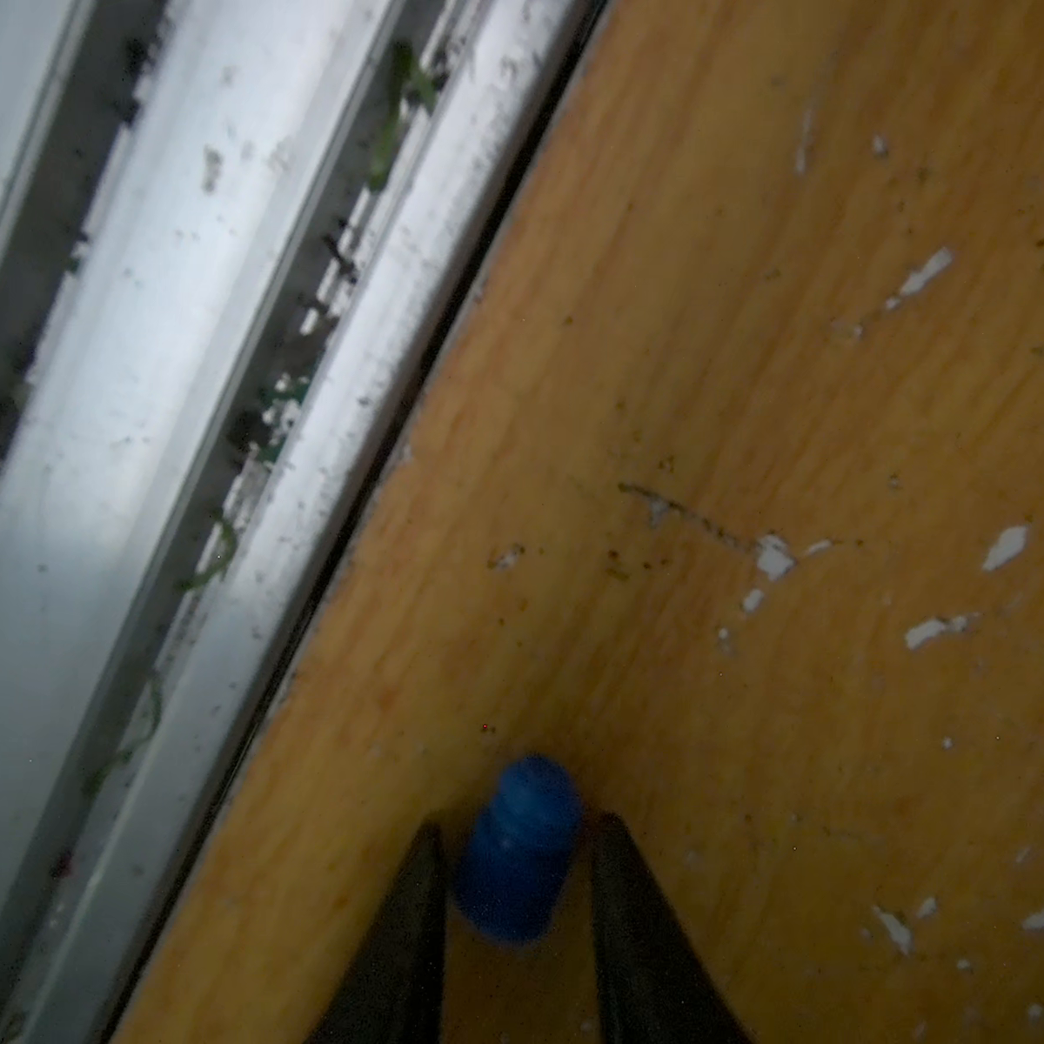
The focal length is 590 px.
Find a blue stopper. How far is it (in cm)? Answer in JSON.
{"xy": [516, 860], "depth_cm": 8.8}
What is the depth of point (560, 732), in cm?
9.6
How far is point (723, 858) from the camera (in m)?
0.105
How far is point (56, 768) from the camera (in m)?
0.087
